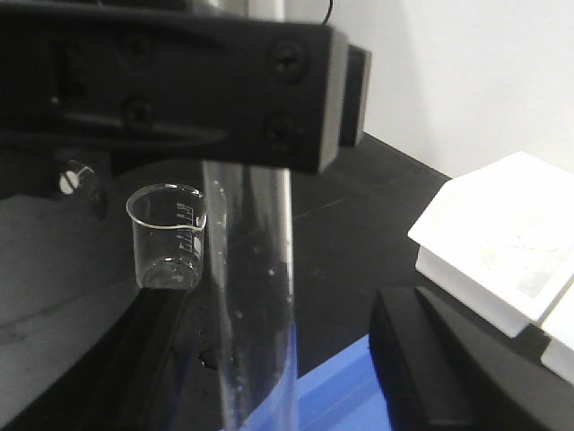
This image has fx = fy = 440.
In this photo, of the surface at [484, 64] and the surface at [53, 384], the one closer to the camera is the surface at [53, 384].
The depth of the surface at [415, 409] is 7.9 cm.
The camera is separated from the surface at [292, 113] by 6.9 cm.
